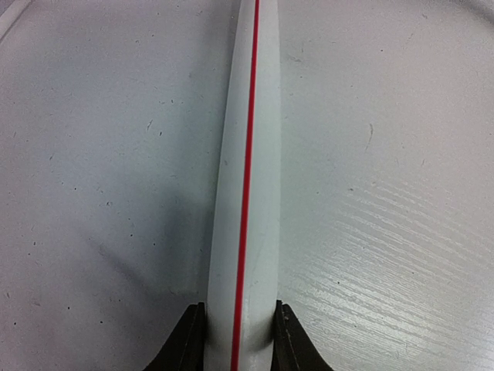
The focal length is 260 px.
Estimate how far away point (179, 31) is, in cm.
16.5
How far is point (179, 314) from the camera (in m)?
0.101
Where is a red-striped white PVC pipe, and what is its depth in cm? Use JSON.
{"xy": [242, 289], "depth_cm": 8.9}
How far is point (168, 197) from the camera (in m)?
0.120
